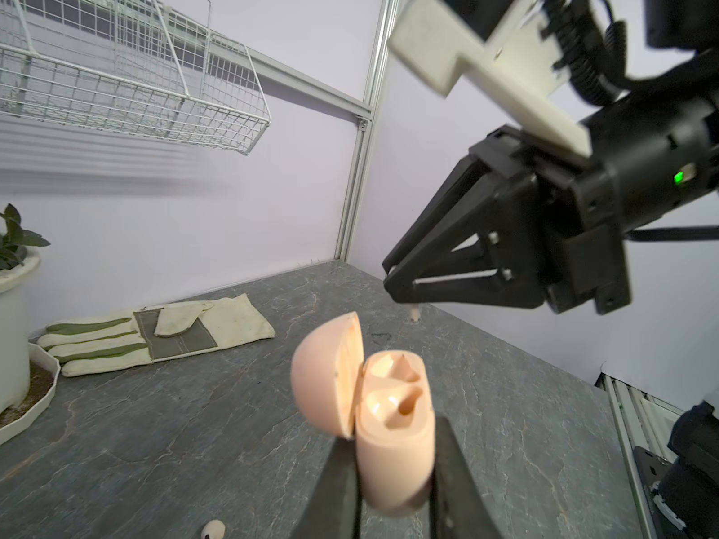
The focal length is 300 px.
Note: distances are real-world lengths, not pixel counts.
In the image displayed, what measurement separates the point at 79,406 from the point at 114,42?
39.2 centimetres

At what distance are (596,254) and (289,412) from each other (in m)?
0.370

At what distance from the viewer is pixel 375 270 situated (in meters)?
0.916

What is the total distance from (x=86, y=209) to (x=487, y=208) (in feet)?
1.751

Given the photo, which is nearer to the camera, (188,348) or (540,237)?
(540,237)

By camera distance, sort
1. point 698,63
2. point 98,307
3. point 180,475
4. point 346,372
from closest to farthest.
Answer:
point 346,372 → point 698,63 → point 180,475 → point 98,307

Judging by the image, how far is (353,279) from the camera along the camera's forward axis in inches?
31.17

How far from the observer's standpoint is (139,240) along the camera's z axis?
1.668ft

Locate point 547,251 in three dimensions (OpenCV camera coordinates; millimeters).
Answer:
(85, -8, 129)

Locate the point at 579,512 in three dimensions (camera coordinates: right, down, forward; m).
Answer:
(0.256, 0.264, 0.330)

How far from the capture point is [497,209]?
122 millimetres

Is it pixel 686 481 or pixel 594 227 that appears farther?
pixel 686 481

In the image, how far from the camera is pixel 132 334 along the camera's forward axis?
0.438 m

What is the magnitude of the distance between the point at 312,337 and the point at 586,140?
0.125m

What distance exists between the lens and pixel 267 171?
65.5 centimetres

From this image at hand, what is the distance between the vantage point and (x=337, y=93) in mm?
679

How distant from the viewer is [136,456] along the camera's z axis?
310 millimetres
